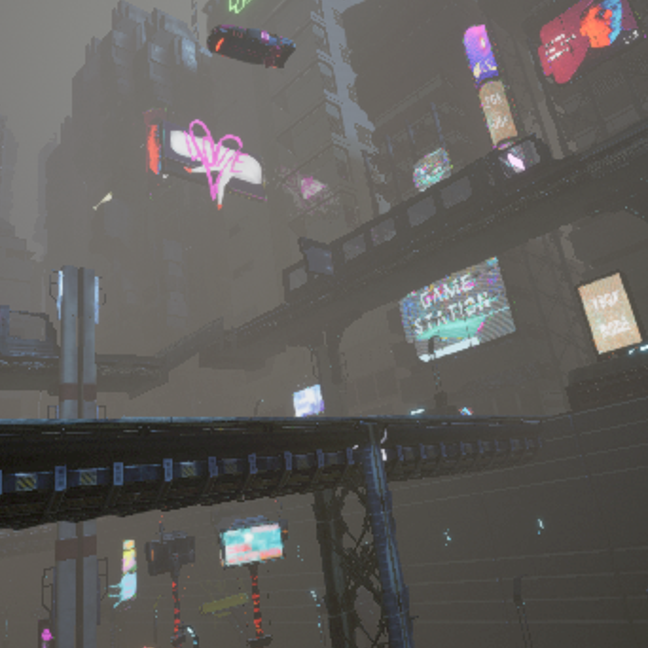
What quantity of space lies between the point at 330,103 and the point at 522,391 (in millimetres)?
42478

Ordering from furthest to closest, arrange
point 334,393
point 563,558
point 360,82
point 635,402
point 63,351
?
point 360,82, point 334,393, point 63,351, point 563,558, point 635,402

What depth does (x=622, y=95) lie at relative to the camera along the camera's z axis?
40039 millimetres

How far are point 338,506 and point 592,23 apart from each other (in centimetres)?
3635

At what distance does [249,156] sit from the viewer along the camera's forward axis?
7428 cm

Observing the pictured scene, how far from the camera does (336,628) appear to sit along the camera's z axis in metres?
21.4

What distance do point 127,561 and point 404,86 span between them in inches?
1952

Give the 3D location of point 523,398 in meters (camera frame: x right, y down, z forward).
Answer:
(14.04, 5.06, 42.51)

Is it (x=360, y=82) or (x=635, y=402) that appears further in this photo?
(x=360, y=82)

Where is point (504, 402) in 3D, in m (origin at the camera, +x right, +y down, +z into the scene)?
(13.01, 5.44, 43.56)

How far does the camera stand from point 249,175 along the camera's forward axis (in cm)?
7319

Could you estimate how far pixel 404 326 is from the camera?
5060cm

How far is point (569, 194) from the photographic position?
104 ft

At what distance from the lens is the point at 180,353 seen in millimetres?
47088

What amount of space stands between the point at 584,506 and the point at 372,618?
1480 cm

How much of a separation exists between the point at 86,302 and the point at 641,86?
4019cm

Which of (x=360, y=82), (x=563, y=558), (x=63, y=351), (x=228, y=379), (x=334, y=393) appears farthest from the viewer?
(x=228, y=379)

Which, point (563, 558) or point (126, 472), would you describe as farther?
point (563, 558)

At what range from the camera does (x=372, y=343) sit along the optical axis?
2355 inches

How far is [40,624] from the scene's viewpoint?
3810cm

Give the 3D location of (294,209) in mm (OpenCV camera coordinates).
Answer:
(-3320, -13619, 70034)

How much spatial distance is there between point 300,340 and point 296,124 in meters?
34.2
